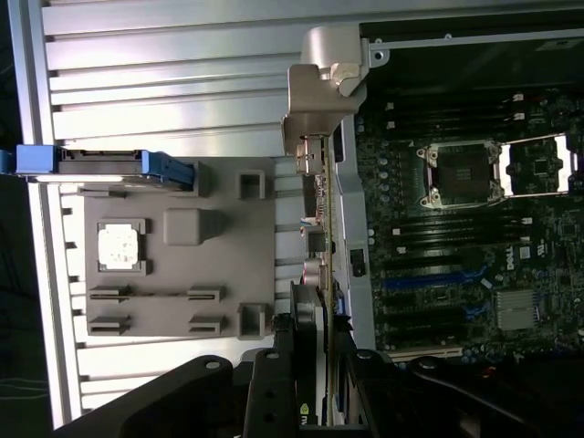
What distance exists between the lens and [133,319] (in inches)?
16.29

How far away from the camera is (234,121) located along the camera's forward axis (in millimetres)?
416

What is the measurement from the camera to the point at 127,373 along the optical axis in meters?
0.426

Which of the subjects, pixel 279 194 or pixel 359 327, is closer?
pixel 359 327

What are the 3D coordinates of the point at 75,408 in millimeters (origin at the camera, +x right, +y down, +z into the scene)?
(-259, 222, 426)

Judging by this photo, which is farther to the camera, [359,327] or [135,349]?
[135,349]

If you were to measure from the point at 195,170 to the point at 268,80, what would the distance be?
138 mm

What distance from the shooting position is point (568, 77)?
14.84 inches

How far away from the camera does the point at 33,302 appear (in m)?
1.224

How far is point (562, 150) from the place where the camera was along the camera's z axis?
35.7cm

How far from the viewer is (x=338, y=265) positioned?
0.290 m

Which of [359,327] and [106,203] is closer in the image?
[359,327]

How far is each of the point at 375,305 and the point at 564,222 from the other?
238 mm

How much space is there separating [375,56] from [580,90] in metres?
0.311

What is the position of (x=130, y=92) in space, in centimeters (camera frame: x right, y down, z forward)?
(-18.6, -15.2, 41.5)

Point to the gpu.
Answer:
(319, 237)

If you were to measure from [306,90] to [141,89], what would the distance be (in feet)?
1.161

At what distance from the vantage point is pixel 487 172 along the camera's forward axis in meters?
0.401
